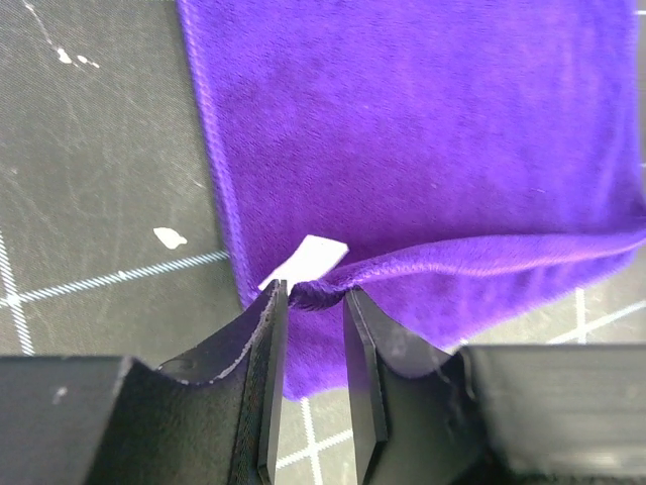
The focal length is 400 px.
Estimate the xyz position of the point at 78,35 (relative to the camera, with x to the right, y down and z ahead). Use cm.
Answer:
(-9.3, -7.9, 14.8)

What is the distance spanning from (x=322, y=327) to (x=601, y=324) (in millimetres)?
231

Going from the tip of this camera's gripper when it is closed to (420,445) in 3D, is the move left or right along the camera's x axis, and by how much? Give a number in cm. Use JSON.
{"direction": "right", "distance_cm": 1.6}

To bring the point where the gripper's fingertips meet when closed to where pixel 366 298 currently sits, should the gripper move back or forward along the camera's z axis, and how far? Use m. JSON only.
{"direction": "back", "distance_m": 0.023}

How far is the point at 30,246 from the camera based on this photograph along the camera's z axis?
147 millimetres

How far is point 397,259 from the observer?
0.558 feet

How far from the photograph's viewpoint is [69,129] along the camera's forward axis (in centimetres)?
14.9

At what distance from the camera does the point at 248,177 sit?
0.579 ft

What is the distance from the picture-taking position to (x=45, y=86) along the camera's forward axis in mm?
146

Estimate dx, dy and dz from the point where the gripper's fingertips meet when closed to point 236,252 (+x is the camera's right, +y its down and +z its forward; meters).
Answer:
(-0.035, -0.015, 0.026)

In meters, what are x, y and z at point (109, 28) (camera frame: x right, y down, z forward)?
(-0.083, -0.084, 0.152)

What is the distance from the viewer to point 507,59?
9.26 inches

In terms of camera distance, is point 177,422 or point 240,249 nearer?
point 177,422

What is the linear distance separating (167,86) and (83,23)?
3.5 centimetres

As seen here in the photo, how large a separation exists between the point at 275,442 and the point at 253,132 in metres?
0.125

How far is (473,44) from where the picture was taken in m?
0.224

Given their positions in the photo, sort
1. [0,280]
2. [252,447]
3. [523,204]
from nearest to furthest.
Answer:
[252,447]
[0,280]
[523,204]

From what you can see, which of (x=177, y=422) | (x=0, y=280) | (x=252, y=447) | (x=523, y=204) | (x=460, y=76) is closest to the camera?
(x=177, y=422)

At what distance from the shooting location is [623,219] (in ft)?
0.897

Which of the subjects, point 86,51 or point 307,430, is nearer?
point 86,51

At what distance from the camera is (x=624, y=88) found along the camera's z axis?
283 millimetres

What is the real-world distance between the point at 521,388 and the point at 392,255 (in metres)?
0.143

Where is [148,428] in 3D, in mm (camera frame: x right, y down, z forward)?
(-17, 18, 38)

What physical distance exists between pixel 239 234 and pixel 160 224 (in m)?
0.033

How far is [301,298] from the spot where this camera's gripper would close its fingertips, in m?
0.006

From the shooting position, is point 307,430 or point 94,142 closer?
point 94,142

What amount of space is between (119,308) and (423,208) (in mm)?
155
